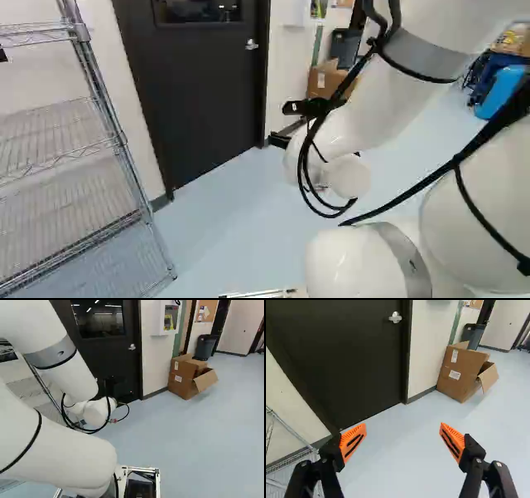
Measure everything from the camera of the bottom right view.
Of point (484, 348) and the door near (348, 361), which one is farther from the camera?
I think point (484, 348).
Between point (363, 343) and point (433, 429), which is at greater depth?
I'd go with point (433, 429).
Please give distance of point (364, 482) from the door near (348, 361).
Close to 0.928 metres.
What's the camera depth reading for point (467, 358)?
About 1.152 metres.
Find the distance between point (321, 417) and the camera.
Point (321, 417) sits about 0.816 metres away.
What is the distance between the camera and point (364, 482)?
Roughly 0.711 metres from the viewpoint.
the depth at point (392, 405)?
I'd say 1.346 metres.
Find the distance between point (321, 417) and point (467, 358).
Straight line: 1.614 metres.
